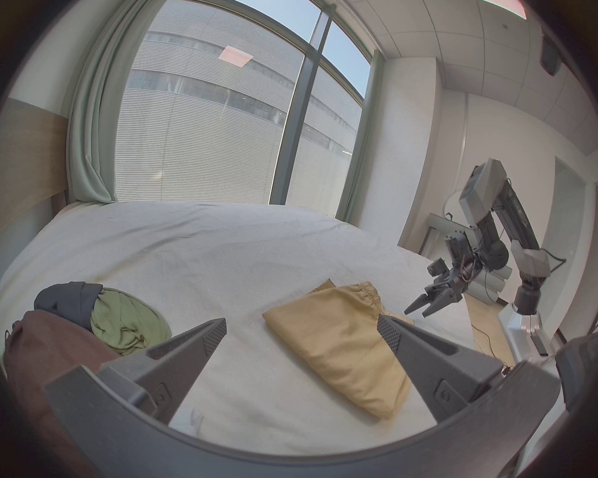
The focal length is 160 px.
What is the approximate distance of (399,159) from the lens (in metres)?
1.641

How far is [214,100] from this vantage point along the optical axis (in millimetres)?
853

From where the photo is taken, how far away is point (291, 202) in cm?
165.2

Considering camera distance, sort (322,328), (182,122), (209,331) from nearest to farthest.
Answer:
(209,331) < (322,328) < (182,122)

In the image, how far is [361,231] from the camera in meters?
1.178

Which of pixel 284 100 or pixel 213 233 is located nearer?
pixel 213 233

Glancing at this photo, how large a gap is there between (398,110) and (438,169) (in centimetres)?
102.8

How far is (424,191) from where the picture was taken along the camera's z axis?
76.86 inches

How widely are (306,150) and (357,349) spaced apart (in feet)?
5.480

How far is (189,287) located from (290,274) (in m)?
0.250

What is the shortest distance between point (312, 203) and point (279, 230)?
47.97 inches

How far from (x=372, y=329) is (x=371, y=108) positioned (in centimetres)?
245.1

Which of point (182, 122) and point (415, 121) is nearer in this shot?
point (182, 122)

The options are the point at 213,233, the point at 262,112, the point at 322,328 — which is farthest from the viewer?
the point at 262,112

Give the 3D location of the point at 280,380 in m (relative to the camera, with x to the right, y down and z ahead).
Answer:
(-0.026, 0.192, 0.176)

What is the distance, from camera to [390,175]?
1753 millimetres

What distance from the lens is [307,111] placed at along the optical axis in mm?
1304

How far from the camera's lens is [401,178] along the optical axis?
5.494 feet

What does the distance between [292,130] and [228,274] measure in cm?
140.9

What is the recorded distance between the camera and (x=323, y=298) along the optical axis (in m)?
0.315

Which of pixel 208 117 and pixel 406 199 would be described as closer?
pixel 208 117

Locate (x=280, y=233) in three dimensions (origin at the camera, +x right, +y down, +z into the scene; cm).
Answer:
(-8.2, -2.9, 73.0)

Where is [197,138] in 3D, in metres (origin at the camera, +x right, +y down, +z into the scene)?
(-0.716, -0.715, 0.916)
